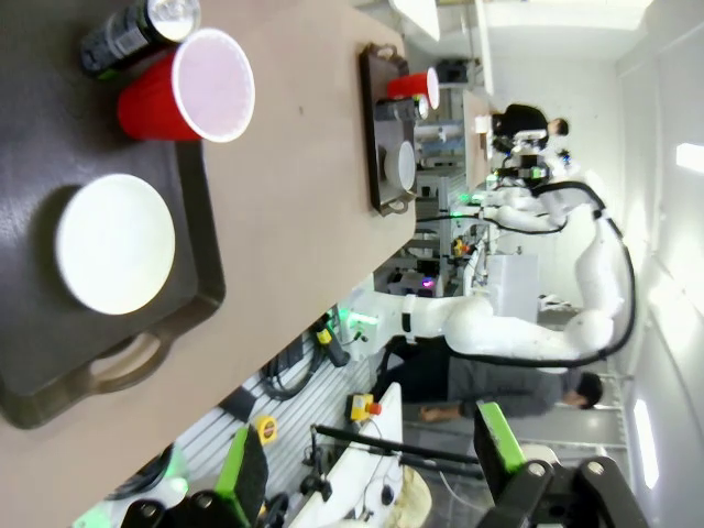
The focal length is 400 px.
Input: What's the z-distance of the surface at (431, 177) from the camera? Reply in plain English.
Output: The scene depth at the surface at (431, 177) is 114.7 inches.
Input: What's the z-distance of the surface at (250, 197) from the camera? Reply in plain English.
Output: The scene depth at the surface at (250, 197) is 23.4 inches.
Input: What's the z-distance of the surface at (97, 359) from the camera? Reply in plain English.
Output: The scene depth at the surface at (97, 359) is 13.8 inches.
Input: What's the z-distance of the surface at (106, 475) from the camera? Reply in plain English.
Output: The scene depth at the surface at (106, 475) is 14.1 inches.
